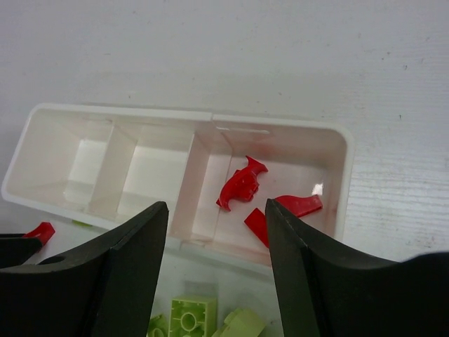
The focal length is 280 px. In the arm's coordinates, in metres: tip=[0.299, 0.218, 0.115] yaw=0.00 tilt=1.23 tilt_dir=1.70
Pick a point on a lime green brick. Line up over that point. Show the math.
Lime green brick: at (158, 326)
Spot straight below the gripper: (254, 226)
Error right in the image: about -0.091 m
Error up in the image: about -0.079 m
Image right, in the arm's axes = (cos(yaw), sin(yaw)) = (cos(0.00), sin(0.00)) = (1.000, 0.000)
Image up, in the arm's axes = (-sin(yaw), cos(yaw)) = (0.000, 1.000)
Move = error right * image right + error up * image up = -0.091 * (1.000, 0.000) + (-0.079) * (0.000, 1.000) = (-0.091, -0.079) m
Target = tip + move = (0.299, 0.218) + (-0.091, -0.079) = (0.208, 0.139) m
Length of the move = sqrt((-0.091)^2 + (-0.079)^2) = 0.121 m
Already lined up (within 0.02 m)? 0.121 >= 0.02, so no
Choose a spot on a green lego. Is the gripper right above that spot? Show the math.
Green lego: at (193, 312)
Spot straight below the gripper: (254, 226)
Error right in the image: about -0.048 m
Error up in the image: about -0.064 m
Image right, in the arm's axes = (cos(yaw), sin(yaw)) = (cos(0.00), sin(0.00)) = (1.000, 0.000)
Image up, in the arm's axes = (-sin(yaw), cos(yaw)) = (0.000, 1.000)
Move = error right * image right + error up * image up = -0.048 * (1.000, 0.000) + (-0.064) * (0.000, 1.000) = (-0.048, -0.064) m
Target = tip + move = (0.299, 0.218) + (-0.048, -0.064) = (0.251, 0.154) m
Length of the move = sqrt((-0.048)^2 + (-0.064)^2) = 0.080 m
Lined up (within 0.02 m)? 0.080 >= 0.02, so no
